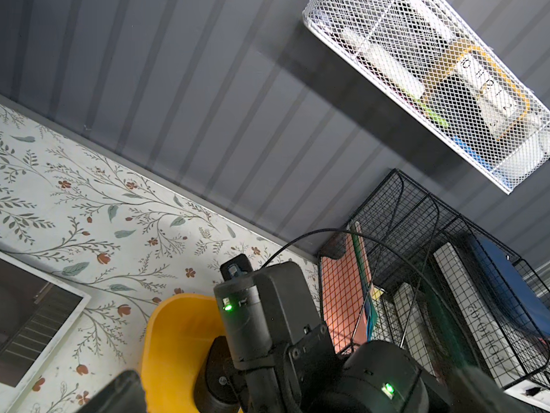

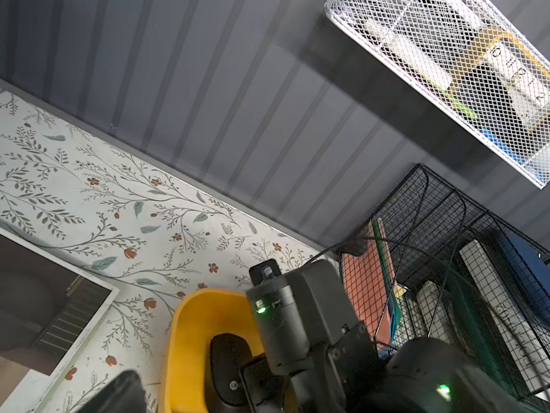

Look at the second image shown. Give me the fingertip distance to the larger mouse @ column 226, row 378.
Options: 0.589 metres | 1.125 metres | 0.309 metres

0.309 metres

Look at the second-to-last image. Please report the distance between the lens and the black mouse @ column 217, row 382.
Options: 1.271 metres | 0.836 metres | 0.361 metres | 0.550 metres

0.361 metres

